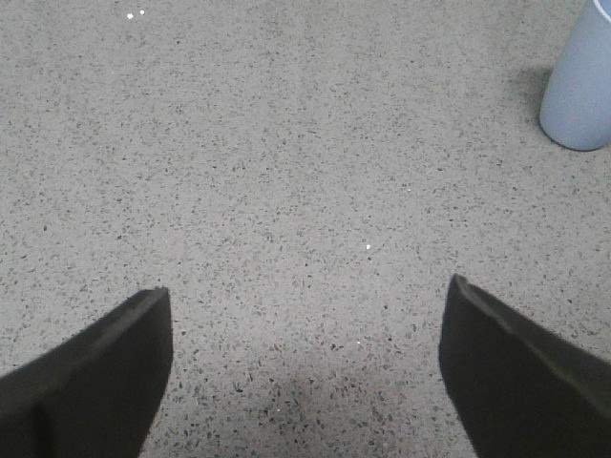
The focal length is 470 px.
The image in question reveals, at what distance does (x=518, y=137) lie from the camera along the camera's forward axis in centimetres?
36.5

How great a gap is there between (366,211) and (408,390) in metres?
0.12

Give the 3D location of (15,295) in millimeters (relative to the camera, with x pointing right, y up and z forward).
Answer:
(-172, -52, 279)

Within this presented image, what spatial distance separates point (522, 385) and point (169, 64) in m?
0.38

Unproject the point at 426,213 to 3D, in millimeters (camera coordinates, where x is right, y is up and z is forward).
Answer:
(83, -4, 323)

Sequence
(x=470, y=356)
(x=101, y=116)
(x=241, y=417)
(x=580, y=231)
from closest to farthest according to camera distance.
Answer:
(x=470, y=356)
(x=241, y=417)
(x=580, y=231)
(x=101, y=116)

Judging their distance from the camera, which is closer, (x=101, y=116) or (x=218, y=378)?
(x=218, y=378)

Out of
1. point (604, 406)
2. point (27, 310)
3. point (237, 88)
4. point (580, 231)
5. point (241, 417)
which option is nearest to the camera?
point (604, 406)

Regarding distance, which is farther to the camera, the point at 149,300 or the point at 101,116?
the point at 101,116

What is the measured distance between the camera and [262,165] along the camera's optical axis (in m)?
0.34

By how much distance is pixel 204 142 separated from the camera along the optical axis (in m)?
0.35

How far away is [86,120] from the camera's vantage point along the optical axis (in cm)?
35.7

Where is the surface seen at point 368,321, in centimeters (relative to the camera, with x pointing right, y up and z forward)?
(3.7, -6.7, 27.9)

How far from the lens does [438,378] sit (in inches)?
10.33

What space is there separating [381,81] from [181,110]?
16.5cm

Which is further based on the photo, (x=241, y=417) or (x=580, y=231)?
(x=580, y=231)

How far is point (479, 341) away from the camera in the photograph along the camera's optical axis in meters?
0.09

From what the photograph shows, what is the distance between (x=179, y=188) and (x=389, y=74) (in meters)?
0.20

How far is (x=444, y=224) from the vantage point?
318mm

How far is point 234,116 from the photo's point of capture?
36.5cm

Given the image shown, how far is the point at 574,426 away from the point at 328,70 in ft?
1.19

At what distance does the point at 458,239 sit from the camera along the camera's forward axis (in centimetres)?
31.2

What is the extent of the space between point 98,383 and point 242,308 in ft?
0.67
